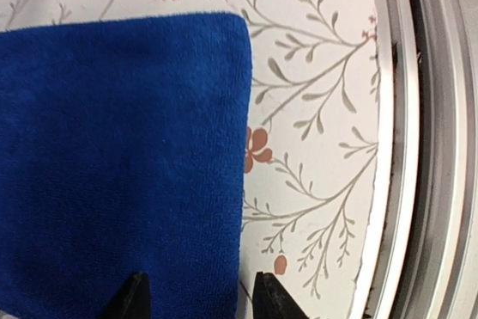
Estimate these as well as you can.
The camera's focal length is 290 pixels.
What's the left-right, up-down, front-back correction to get the jaws on the metal rail at 414,150, in cm?
Answer: right 10.9cm, then up 2.8cm, then forward 4.7cm
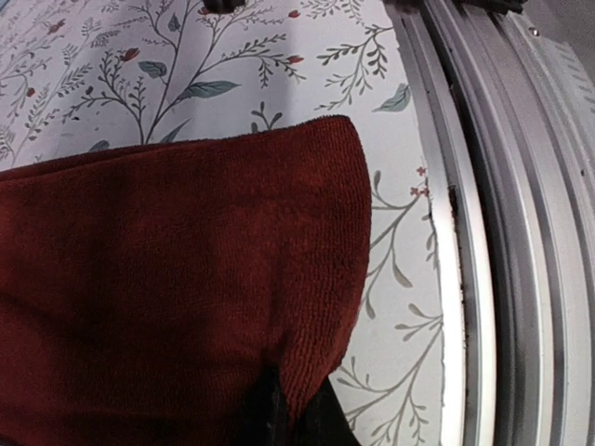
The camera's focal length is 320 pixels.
What's the left-right, up-down, front-back correction to get the jaws on the ridged metal rail at 521,232, in cm?
Answer: right 10.3cm, then up 3.0cm, then forward 4.3cm
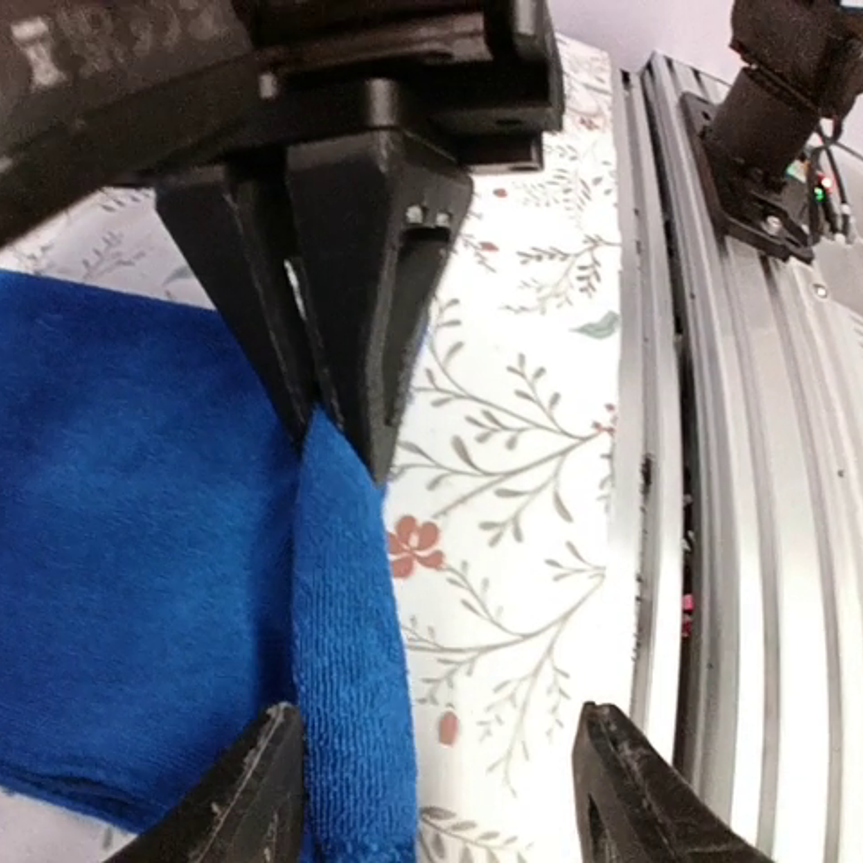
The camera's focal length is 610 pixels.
What's the left-right, up-down, front-back correction to get the jaws on the folded hem at 351,666, in cm?
Answer: left 1.6cm, then up 0.4cm, then forward 1.2cm
